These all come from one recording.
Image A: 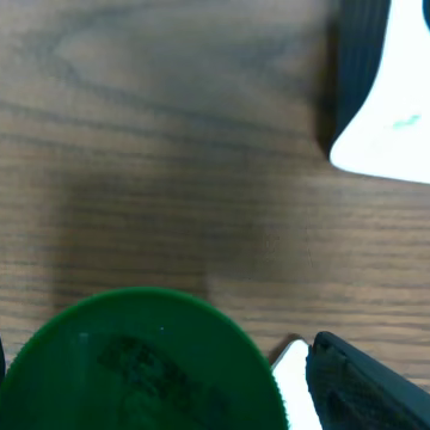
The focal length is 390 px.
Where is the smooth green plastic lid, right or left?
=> left
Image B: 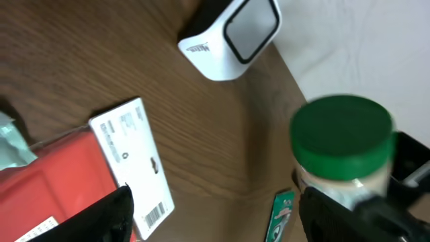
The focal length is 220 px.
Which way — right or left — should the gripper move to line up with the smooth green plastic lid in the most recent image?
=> right
